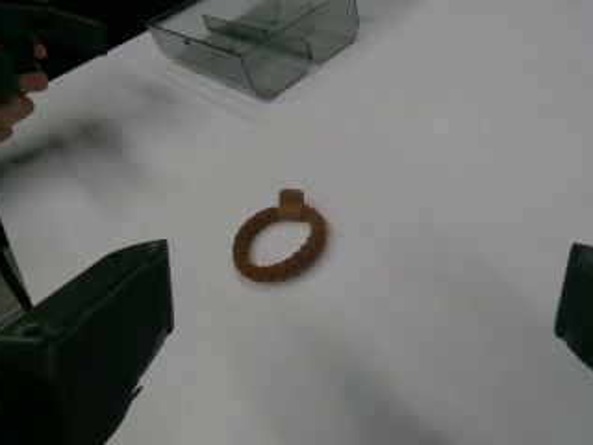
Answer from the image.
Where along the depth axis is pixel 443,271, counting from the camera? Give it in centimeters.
18.2 cm.
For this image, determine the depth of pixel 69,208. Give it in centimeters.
31.6 cm.
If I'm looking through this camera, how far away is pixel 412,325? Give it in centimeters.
17.1 cm.
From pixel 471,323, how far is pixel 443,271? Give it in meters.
0.028 m.
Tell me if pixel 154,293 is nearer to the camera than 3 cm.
No.
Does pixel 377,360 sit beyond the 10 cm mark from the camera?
Yes.
